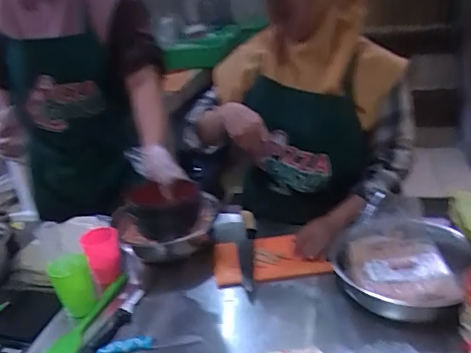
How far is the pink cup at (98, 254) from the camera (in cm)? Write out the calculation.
Opposite edges: (94, 228), (115, 280)
Real size ≈ 12.2 cm
Size in pixels = sqrt((115 - 94)^2 + (280 - 228)^2) = 56 px
Focal length ≈ 450 px
Depth = focal length * real size / size in pixels = 450 * 12.2 / 56 = 98.0 cm
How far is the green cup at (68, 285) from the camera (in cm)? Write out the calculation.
Opposite edges: (61, 255), (87, 315)
Real size ≈ 12.8 cm
Size in pixels = sqrt((87 - 61)^2 + (315 - 255)^2) = 65 px
Depth = focal length * real size / size in pixels = 450 * 12.8 / 65 = 88.6 cm
